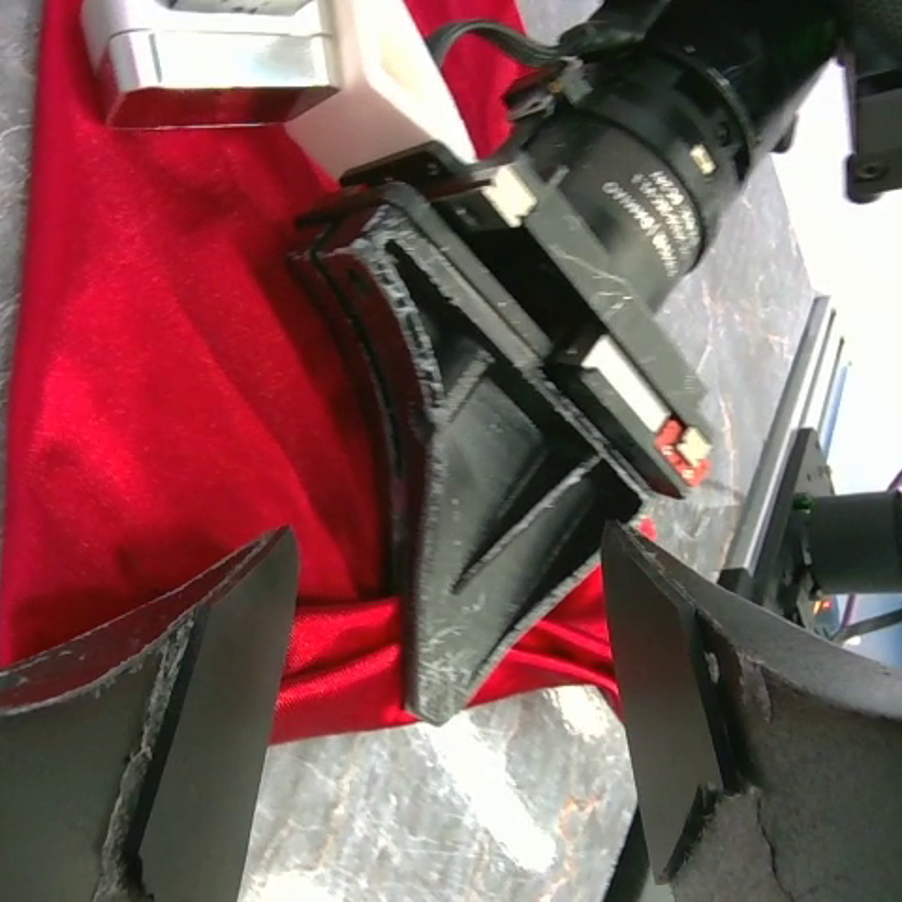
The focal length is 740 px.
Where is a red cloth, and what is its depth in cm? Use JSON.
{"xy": [188, 421], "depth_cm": 16.1}
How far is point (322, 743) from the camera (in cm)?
18.1
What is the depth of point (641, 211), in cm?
16.7
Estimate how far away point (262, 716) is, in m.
0.122
